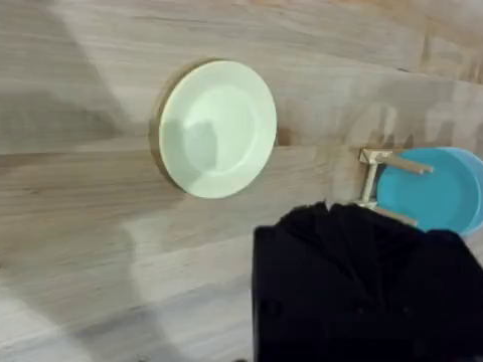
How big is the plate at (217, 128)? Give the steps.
Physical span ~ 11.6 cm
Opposite edges: (184, 192), (244, 64)
Span in the image = sqrt((244 - 184)**2 + (192 - 64)**2) = 141 px
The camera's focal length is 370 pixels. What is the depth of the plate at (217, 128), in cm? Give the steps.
Distance from the camera = focal length * physical span / span in the image = 370 * 11.6 / 141 = 30.4 cm
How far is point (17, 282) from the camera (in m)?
0.25
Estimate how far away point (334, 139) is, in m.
0.41
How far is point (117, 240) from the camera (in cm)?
28.6
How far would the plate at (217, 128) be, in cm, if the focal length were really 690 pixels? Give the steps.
Distance from the camera = focal length * physical span / span in the image = 690 * 11.6 / 141 = 56.8 cm
